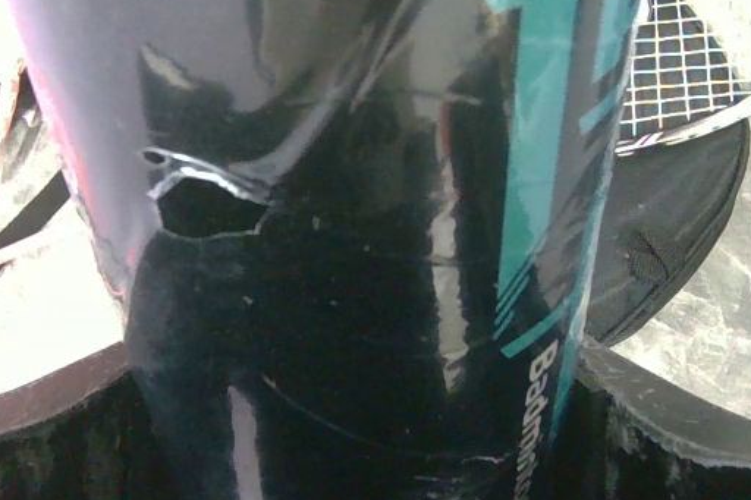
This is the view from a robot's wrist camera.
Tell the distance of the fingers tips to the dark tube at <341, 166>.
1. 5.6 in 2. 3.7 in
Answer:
2
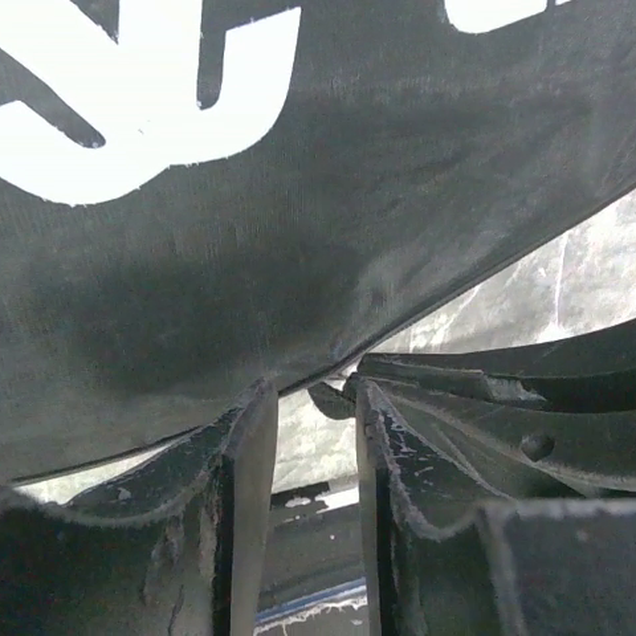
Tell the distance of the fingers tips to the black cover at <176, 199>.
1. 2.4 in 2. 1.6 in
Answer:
1
